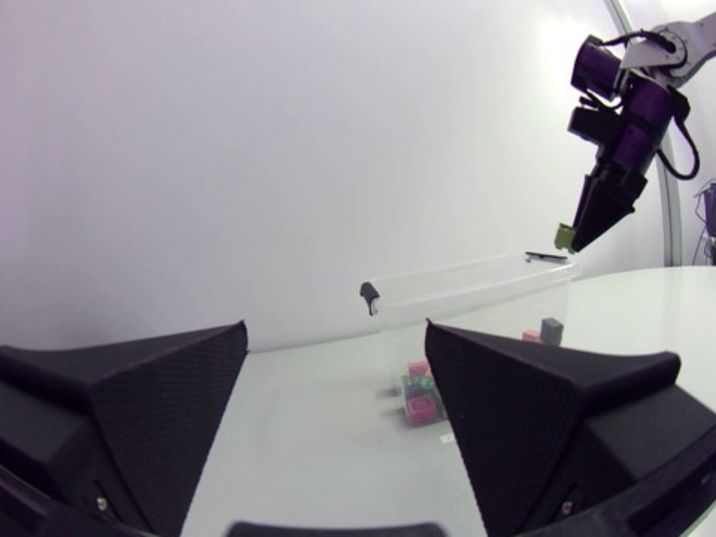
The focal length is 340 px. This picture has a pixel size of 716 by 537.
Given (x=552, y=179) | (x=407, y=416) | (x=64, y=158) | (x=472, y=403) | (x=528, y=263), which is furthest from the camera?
(x=552, y=179)

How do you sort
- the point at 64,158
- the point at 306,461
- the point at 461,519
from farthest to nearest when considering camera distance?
the point at 64,158
the point at 306,461
the point at 461,519

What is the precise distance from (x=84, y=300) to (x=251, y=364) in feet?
1.71

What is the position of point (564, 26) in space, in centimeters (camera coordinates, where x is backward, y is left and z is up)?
(-82.9, -78.8, 86.1)

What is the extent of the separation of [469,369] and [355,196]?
2.367 ft

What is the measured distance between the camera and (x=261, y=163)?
73.7 centimetres

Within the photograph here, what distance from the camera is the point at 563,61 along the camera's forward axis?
84.0cm

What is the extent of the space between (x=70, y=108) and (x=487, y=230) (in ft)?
4.03

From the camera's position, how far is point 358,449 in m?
0.38

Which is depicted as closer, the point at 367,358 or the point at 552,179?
the point at 367,358

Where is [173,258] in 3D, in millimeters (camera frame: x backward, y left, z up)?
(-732, 444, 18)

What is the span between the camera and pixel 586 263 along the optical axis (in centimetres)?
92.7

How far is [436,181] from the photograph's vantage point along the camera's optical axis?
2.659ft

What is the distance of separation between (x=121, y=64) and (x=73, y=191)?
377 millimetres

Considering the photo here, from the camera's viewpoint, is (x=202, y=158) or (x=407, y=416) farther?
(x=202, y=158)

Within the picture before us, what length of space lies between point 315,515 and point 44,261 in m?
0.98

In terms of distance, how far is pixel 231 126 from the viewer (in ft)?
2.34

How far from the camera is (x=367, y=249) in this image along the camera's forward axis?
80.6cm

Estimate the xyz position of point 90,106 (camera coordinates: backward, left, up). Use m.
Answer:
(-0.630, 0.731, 0.433)

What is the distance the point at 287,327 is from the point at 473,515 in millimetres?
633

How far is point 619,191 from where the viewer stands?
23.2 centimetres

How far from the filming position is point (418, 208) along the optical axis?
0.81 metres

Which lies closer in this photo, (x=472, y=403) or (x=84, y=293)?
(x=472, y=403)
